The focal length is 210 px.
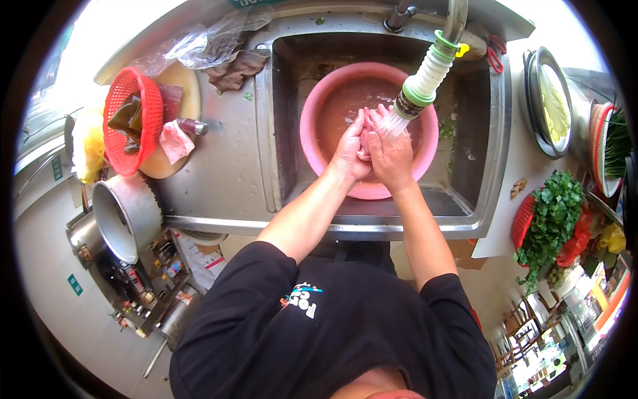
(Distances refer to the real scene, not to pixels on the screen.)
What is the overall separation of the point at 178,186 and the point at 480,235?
0.864m

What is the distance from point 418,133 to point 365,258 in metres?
0.378

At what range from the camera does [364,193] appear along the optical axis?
1.807 feet

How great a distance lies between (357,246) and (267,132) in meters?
0.407

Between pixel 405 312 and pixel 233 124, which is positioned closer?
pixel 405 312

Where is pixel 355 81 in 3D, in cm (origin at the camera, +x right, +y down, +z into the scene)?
(7.5, -31.6, 45.2)

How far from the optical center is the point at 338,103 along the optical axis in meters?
0.489

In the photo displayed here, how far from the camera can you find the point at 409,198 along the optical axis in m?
0.353

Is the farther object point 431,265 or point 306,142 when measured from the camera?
point 306,142

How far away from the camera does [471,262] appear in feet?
4.073

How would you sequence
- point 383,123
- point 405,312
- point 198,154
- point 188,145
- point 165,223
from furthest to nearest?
1. point 165,223
2. point 198,154
3. point 188,145
4. point 383,123
5. point 405,312

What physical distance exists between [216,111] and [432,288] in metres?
0.569

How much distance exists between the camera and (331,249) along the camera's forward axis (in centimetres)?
56.3

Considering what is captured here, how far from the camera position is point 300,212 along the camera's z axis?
353mm

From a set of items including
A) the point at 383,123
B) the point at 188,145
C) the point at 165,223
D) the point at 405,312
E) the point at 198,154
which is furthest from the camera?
the point at 165,223

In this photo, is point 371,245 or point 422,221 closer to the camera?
point 422,221

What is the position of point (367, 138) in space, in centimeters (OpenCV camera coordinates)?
(7.6, -11.8, 35.1)

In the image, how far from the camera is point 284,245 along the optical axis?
1.095 feet

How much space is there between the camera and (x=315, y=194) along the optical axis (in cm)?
36.7

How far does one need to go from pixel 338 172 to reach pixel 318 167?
159mm

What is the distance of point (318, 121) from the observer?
0.519 m

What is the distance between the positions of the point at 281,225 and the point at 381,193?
1.008 feet

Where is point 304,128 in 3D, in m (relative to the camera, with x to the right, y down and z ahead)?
(-0.050, -0.186, 0.477)
